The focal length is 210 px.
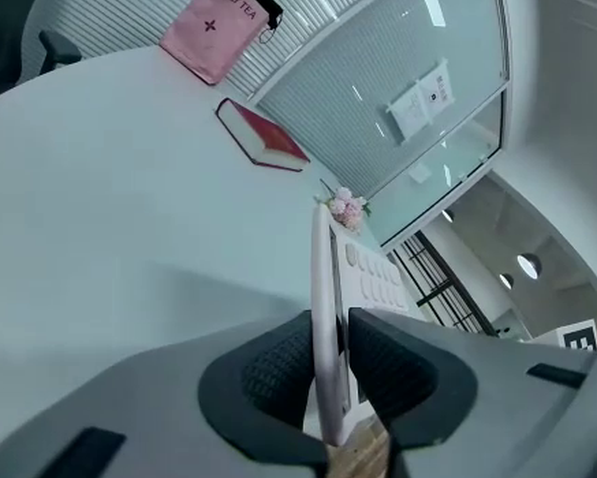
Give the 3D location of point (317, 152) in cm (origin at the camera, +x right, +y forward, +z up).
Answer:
(10.2, 111.1, 49.7)

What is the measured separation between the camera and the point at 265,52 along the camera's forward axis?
65.1 cm

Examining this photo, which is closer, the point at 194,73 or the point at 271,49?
the point at 194,73

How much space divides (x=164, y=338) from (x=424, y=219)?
100.34 inches

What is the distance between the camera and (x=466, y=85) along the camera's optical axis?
2.954ft

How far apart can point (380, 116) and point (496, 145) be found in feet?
6.21

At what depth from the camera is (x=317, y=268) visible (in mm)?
107

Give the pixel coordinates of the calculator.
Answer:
(328, 316)

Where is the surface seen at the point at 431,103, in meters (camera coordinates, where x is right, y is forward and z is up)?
(0.830, 0.973, 0.862)

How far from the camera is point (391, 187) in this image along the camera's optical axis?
1510mm

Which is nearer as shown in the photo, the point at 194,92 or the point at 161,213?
the point at 161,213

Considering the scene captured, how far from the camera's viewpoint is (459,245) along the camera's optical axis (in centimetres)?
489.5

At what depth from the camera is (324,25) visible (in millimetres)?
594

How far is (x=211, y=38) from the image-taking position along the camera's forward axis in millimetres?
411

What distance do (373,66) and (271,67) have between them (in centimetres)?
51.8

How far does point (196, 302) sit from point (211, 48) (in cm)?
66.5

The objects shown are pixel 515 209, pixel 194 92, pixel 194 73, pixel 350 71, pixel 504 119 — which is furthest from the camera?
pixel 515 209

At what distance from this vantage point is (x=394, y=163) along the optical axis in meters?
1.33
